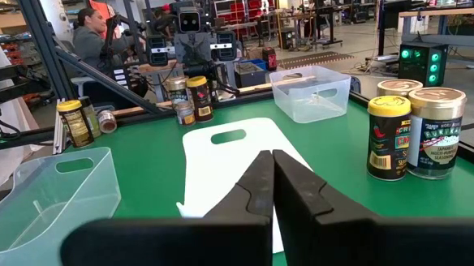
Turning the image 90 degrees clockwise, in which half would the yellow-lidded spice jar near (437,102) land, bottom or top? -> Bottom
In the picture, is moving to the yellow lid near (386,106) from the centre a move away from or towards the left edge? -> Away from
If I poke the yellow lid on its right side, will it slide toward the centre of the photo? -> Yes
